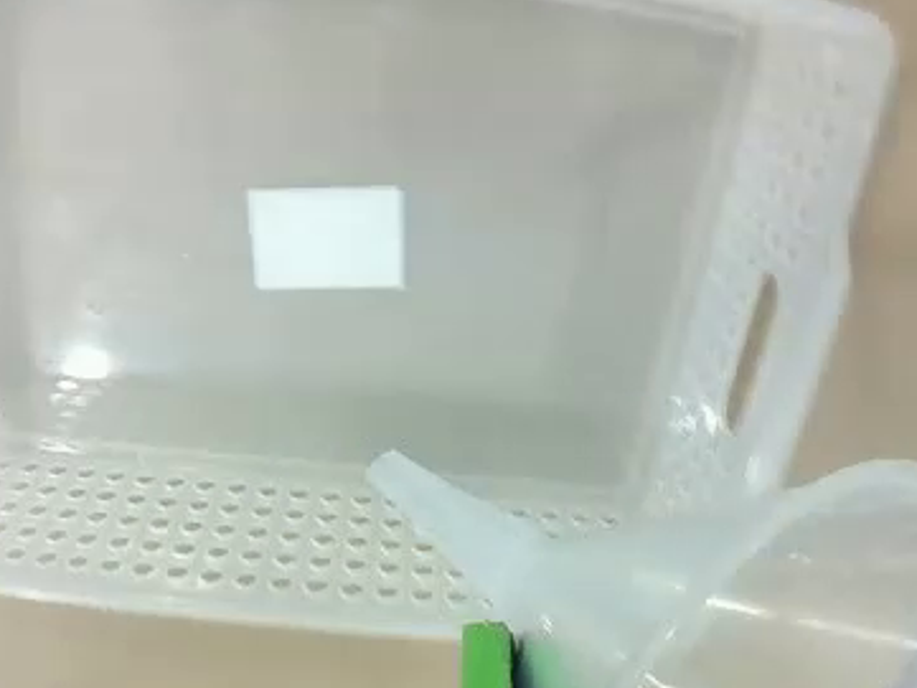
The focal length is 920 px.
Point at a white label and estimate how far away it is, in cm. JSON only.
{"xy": [316, 234], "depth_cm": 30.3}
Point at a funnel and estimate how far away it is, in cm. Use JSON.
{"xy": [773, 633], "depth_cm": 16.4}
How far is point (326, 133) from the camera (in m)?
0.285
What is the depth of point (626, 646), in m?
0.114
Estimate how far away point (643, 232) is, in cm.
30.9
